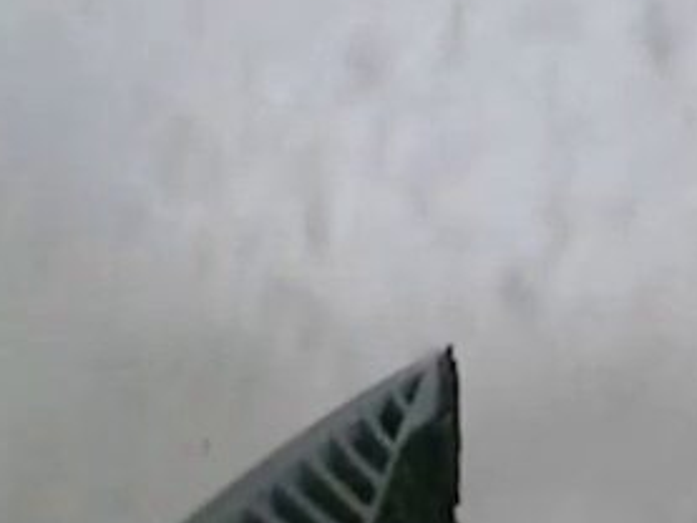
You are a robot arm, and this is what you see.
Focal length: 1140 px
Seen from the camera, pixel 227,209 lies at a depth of 20.4 cm.
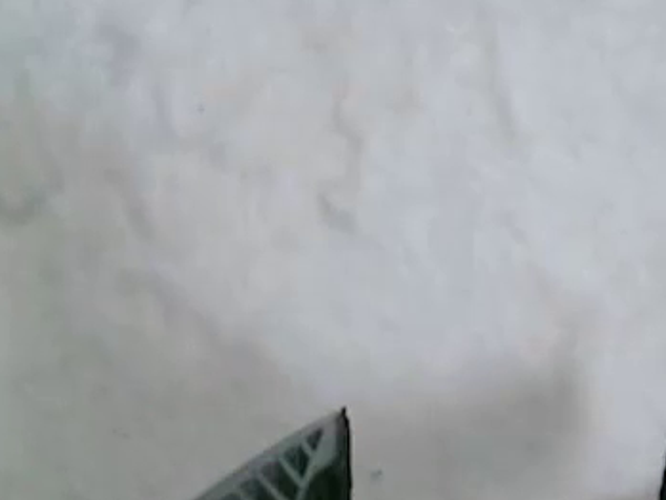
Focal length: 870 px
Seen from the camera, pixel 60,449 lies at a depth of 16.0 cm.
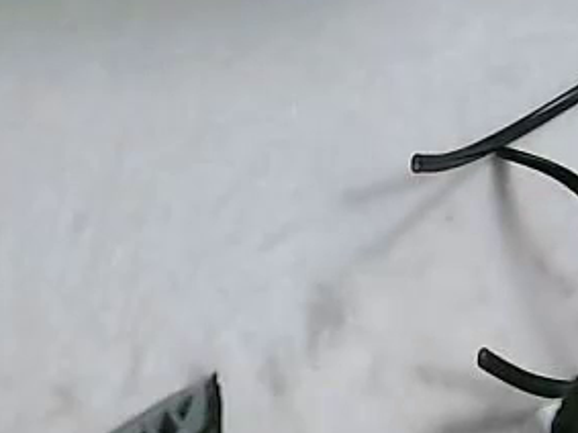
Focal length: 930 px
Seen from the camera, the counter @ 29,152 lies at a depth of 26.6 cm.
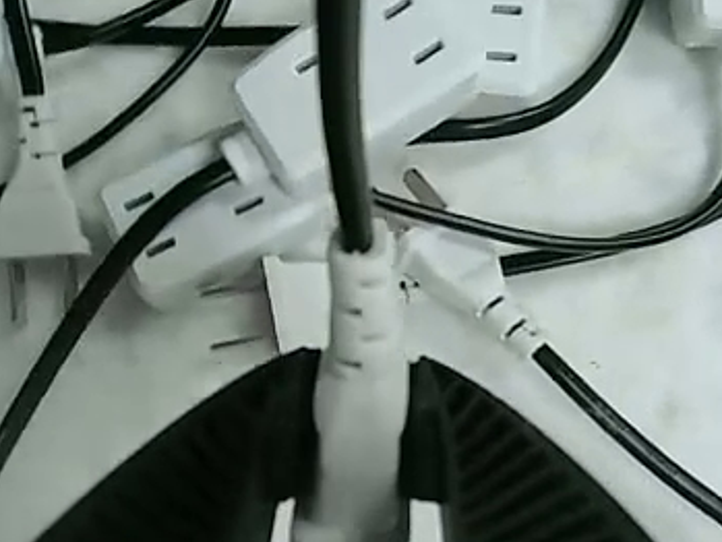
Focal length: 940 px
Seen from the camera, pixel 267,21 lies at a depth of 24.1 cm.
